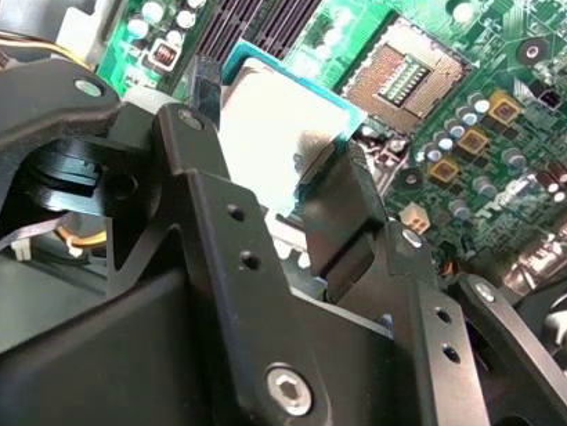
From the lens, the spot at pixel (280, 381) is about 69 mm away.
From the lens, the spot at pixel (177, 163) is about 103 mm away.
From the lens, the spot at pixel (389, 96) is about 251 mm away.
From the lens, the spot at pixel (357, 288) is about 126 mm away.
